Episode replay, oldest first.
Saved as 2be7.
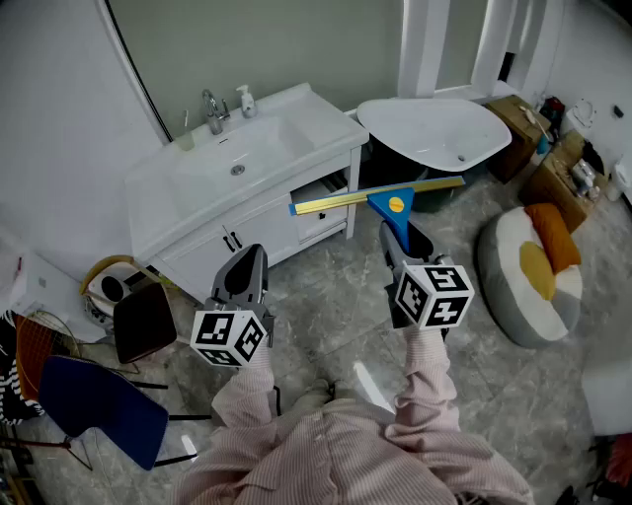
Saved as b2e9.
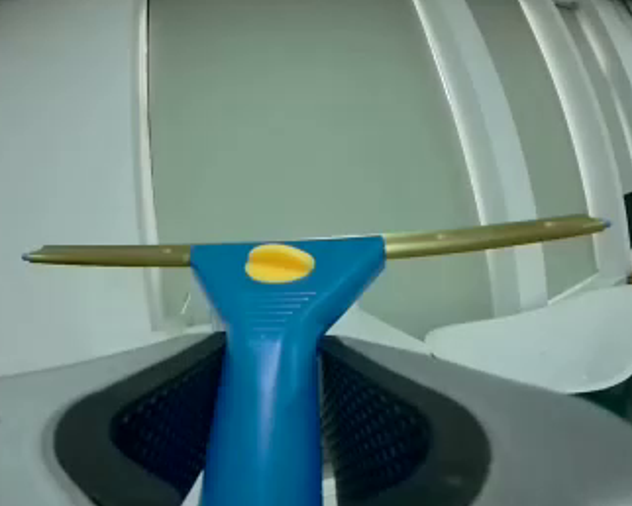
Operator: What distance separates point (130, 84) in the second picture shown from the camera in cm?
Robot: 92.9 centimetres
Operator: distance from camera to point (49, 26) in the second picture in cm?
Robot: 80.6 centimetres
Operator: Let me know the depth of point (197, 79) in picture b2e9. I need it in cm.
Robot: 112.9 centimetres
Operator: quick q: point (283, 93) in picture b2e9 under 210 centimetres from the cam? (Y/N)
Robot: Y
